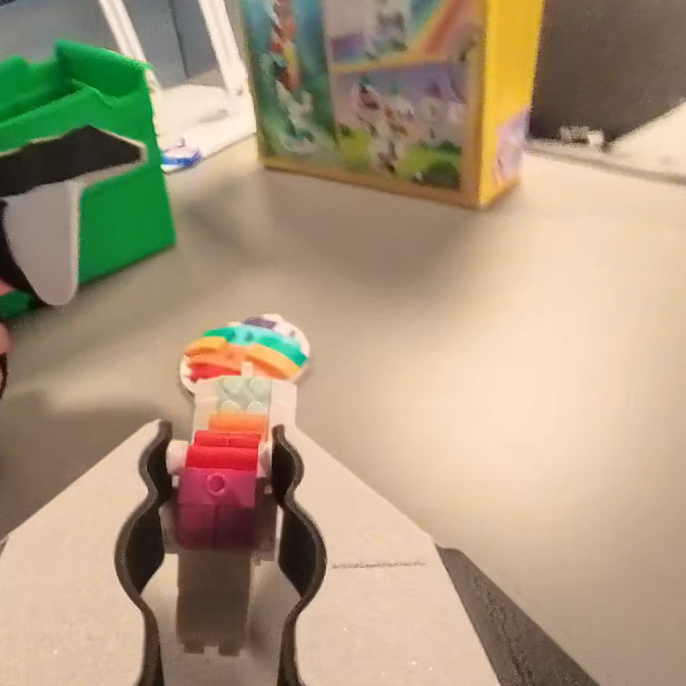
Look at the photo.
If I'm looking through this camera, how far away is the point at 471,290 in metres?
0.325
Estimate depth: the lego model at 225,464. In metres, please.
0.119
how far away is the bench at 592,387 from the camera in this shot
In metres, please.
0.257
